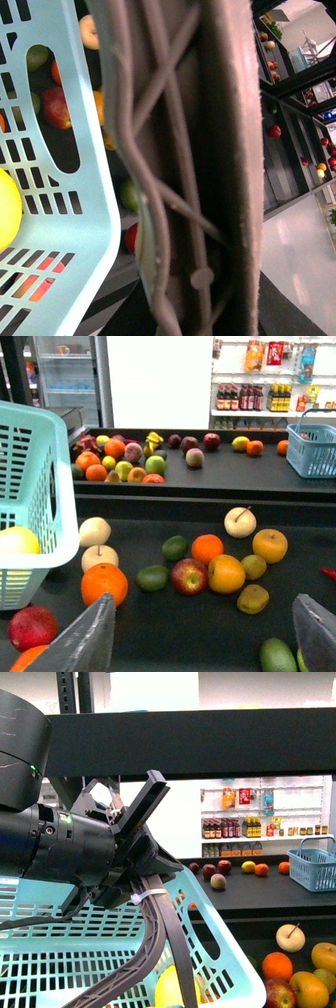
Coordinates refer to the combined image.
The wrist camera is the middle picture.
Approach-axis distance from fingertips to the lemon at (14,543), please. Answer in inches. 11.5 inches
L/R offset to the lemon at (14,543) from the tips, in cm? 22.8 centimetres to the left
